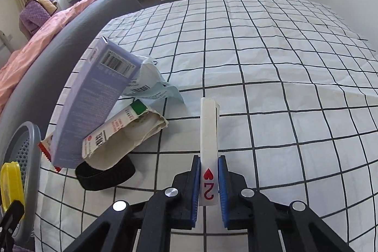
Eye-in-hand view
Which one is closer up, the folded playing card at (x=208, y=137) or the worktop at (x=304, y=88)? The folded playing card is nearer.
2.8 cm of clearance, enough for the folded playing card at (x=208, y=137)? Yes
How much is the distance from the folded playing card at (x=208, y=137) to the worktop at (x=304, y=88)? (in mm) Straight line: 139 mm.
